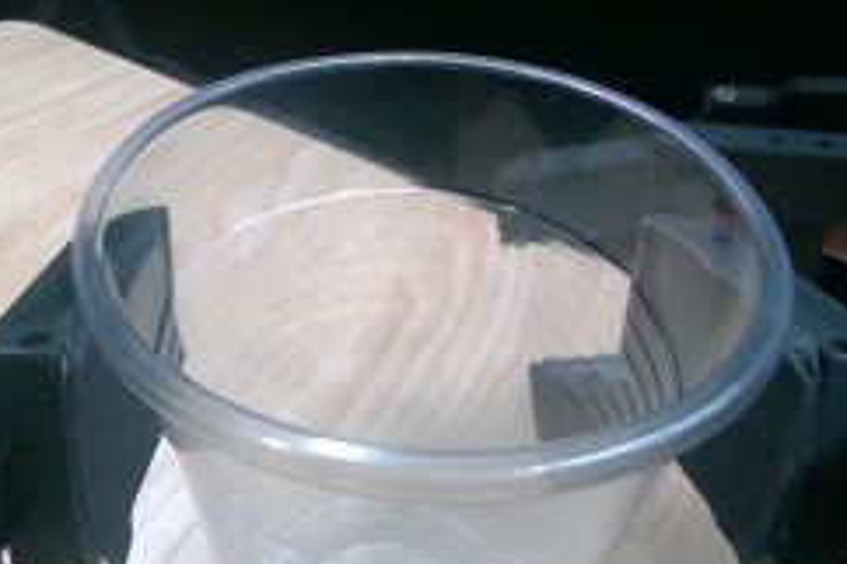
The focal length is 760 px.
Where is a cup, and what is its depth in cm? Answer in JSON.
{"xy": [432, 267], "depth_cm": 13.1}
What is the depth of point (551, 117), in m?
0.105
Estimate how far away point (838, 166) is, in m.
0.173
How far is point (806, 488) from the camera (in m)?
0.074
